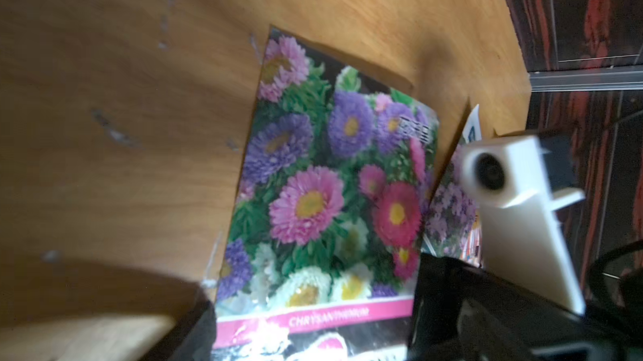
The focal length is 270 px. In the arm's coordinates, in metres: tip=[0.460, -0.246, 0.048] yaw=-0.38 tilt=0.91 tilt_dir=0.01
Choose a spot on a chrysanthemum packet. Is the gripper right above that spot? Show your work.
Chrysanthemum packet: at (325, 188)
Where the gripper would land: (276, 279)
Offset right in the image ≈ 0.030 m
Offset up in the image ≈ 0.030 m
Image right, in the arm's axes = (cos(yaw), sin(yaw)) = (cos(-0.38), sin(-0.38)) = (0.929, -0.371)
Image up, in the arm's axes = (-sin(yaw), cos(yaw)) = (0.371, 0.929)
Move = offset right × image right + offset up × image up = 0.030 × (0.929, -0.371) + 0.030 × (0.371, 0.929) = (0.039, 0.017) m
New position = tip + move = (0.460, -0.246) + (0.039, 0.017) = (0.499, -0.229) m
Length of the move = √(0.039² + 0.017²) = 0.043 m
Lined up (within 0.02 m)? 0.043 ≥ 0.02, so no
